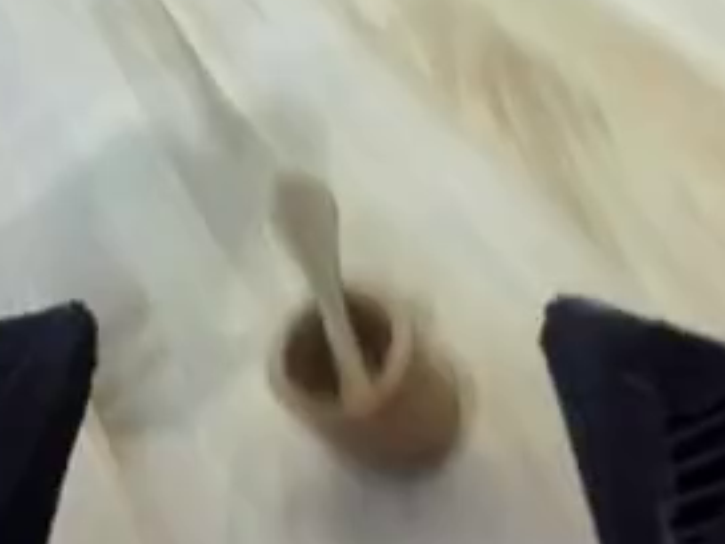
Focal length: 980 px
A string stretched from the container near x=377, y=398 to pixel x=347, y=4 would measure 12 in.
A string stretched from pixel x=377, y=126 to pixel x=569, y=209 would measure 5 in.
A string stretched from pixel x=363, y=294 to pixel x=585, y=108 would measure 6 in.
A string stretched from pixel x=214, y=201 to pixel x=542, y=518 would measure 10 in.
Along the camera's viewing axis, the container near x=377, y=398 is 13 in out.
